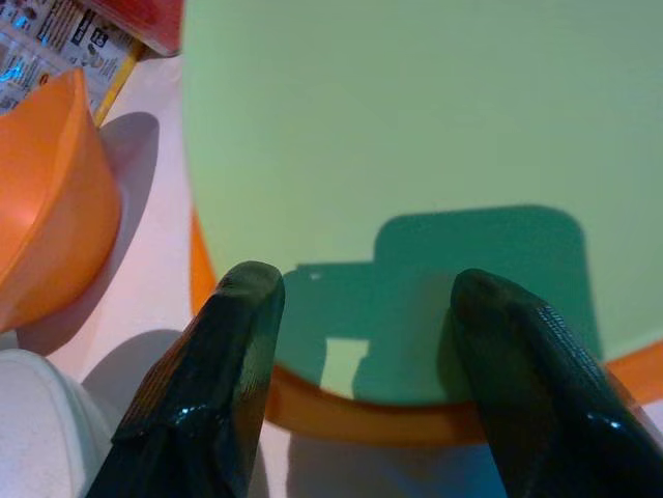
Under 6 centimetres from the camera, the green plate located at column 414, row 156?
no
